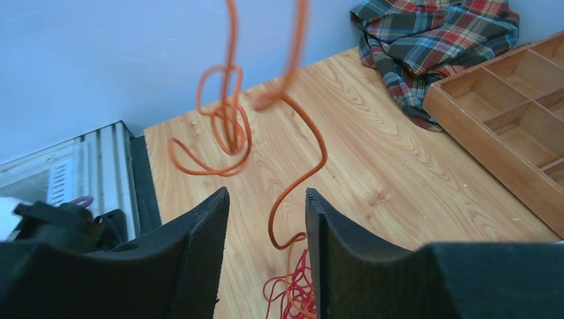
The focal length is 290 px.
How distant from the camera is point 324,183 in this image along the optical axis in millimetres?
410

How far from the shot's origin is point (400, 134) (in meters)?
0.447

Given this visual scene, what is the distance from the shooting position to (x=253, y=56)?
1.884 ft

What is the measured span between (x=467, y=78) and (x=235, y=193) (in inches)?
15.33

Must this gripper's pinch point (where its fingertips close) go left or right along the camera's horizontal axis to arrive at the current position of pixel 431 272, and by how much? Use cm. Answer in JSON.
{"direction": "right", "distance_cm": 2.5}

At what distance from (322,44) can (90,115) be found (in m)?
0.485

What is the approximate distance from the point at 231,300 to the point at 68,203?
0.661 ft

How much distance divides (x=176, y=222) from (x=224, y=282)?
28.0 centimetres

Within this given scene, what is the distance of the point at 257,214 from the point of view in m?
0.394

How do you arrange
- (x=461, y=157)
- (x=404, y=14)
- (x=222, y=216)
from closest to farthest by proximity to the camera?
(x=222, y=216) → (x=461, y=157) → (x=404, y=14)

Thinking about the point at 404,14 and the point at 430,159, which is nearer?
the point at 430,159

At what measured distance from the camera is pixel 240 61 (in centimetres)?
57.0

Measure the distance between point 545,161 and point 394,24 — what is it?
331 millimetres

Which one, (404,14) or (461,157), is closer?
(461,157)

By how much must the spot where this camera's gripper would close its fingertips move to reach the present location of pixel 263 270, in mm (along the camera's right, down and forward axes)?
(-13, 117, 198)

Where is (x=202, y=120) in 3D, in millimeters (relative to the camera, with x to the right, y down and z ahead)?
(-142, -69, 527)

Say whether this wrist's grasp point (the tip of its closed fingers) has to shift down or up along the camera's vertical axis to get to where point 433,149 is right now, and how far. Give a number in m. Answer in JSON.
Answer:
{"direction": "up", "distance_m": 0.031}

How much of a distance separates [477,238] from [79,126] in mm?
658

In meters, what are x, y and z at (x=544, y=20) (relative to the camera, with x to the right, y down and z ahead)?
(0.449, -0.233, 0.482)

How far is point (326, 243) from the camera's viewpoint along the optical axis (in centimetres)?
9.0

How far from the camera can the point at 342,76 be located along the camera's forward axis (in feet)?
1.809

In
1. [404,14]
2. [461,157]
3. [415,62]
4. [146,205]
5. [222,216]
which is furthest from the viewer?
[404,14]

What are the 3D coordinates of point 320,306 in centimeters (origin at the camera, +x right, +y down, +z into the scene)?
(1.5, 5.3, 10.2)

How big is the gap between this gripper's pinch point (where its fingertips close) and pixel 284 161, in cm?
29.6

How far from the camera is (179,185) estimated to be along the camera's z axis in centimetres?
44.3

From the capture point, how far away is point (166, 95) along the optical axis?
1.827 feet
